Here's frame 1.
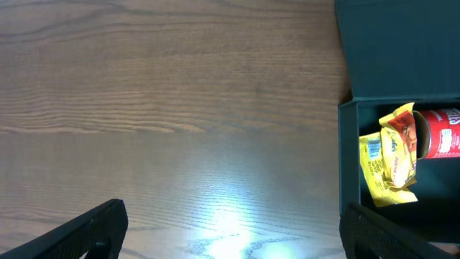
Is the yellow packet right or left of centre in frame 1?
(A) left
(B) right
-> B
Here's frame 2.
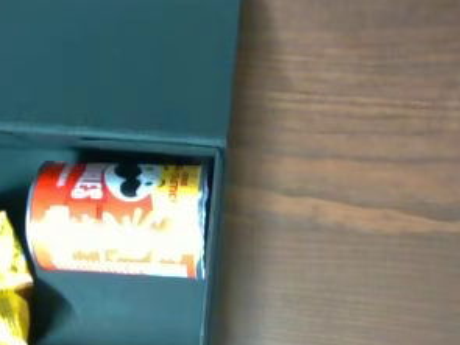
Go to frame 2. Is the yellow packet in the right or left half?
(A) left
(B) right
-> A
